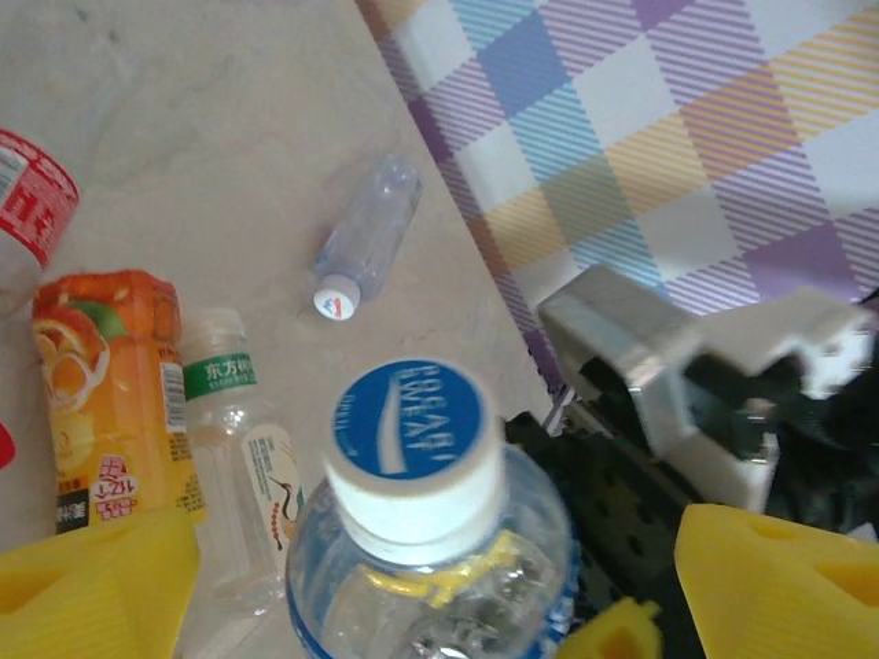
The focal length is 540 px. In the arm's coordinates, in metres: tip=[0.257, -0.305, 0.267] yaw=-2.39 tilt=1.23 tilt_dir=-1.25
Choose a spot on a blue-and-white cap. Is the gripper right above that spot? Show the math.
Blue-and-white cap: pixel (409, 418)
Spot straight below the gripper: (436, 535)
Gap right in the picture ≈ -0.017 m
Gap up in the picture ≈ 0.014 m
Picture right, in the arm's axes = (cos(yaw), sin(yaw)) = (cos(-2.39), sin(-2.39)) = (-0.731, -0.683)
Picture up, in the arm's axes = (-sin(yaw), cos(yaw)) = (0.683, -0.731)
Move = gap right · picture right + gap up · picture up = -0.017 · (-0.731, -0.683) + 0.014 · (0.683, -0.731) = (0.022, 0.001) m
Target = tip + move = (0.257, -0.305) + (0.022, 0.001) = (0.279, -0.304) m
Length of the move = √(0.022² + 0.001²) = 0.022 m
Lined up (within 0.02 m)? 0.022 ≥ 0.02, so no
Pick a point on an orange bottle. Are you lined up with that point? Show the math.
Orange bottle: pixel (110, 398)
Spot straight below the gripper: (436, 535)
Gap right in the picture ≈ -0.005 m
Gap up in the picture ≈ 0.081 m
Picture right, in the arm's axes = (cos(yaw), sin(yaw)) = (cos(-2.39), sin(-2.39)) = (-0.731, -0.683)
Picture up, in the arm's axes = (-sin(yaw), cos(yaw)) = (0.683, -0.731)
Move = gap right · picture right + gap up · picture up = -0.005 · (-0.731, -0.683) + 0.081 · (0.683, -0.731) = (0.059, -0.056) m
Target = tip + move = (0.257, -0.305) + (0.059, -0.056) = (0.316, -0.361) m
Length of the move = √(0.059² + (-0.056)²) = 0.081 m
Lined up (within 0.02 m)? 0.081 ≥ 0.02, so no
